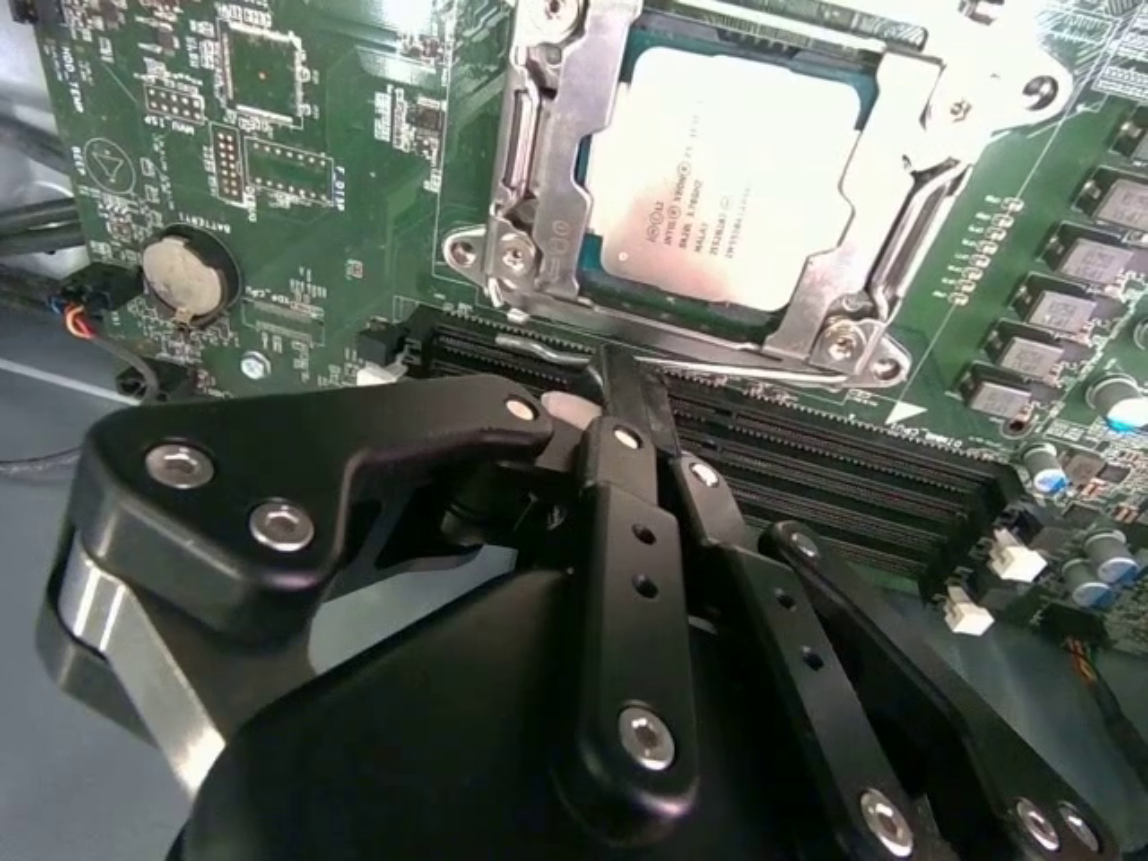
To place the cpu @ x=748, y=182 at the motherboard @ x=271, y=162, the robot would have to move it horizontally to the left in the image.
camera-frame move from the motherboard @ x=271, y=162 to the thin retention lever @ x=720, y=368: 9.9 centimeters right, 4.5 centimeters down and 0.6 centimeters forward
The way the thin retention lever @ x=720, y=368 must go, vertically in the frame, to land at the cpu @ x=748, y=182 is up.
